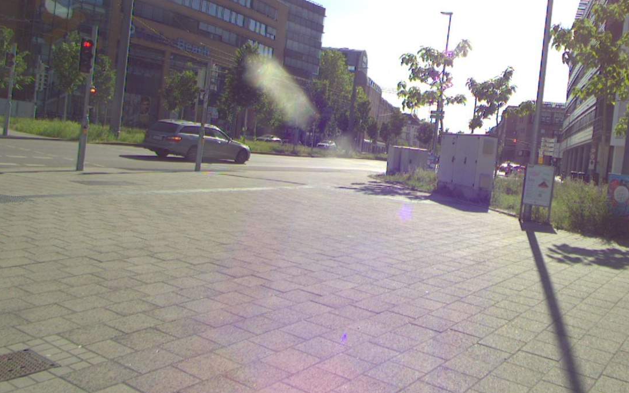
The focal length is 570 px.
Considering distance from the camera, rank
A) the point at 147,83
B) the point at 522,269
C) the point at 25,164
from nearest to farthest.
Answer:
the point at 522,269 < the point at 25,164 < the point at 147,83

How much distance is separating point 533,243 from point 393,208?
12.8ft

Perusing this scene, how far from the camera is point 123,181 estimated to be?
13835 mm

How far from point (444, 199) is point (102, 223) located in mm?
10178

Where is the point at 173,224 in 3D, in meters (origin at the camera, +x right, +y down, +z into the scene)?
(-1.89, 0.35, 8.37)

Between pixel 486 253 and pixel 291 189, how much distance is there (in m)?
7.64

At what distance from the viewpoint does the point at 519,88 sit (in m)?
31.0

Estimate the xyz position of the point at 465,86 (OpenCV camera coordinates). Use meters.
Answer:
(8.77, -6.13, 32.07)

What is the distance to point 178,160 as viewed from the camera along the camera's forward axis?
950 inches

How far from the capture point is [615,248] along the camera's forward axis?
9241 millimetres

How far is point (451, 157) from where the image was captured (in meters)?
17.5

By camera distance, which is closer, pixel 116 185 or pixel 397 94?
pixel 116 185

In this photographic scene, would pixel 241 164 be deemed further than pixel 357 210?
Yes

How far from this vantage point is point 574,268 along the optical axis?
727 centimetres

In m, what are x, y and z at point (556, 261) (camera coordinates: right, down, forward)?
(3.38, 0.89, 7.64)

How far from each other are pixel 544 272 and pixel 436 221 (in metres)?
4.32

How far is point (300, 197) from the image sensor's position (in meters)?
13.4

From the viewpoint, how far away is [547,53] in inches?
472

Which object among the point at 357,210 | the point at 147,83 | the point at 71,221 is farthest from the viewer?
the point at 147,83

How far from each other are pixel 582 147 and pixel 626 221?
5898 centimetres

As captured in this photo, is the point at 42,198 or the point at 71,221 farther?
the point at 42,198

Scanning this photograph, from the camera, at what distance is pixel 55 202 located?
9.53 meters

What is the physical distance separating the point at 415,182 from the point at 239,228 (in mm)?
14766
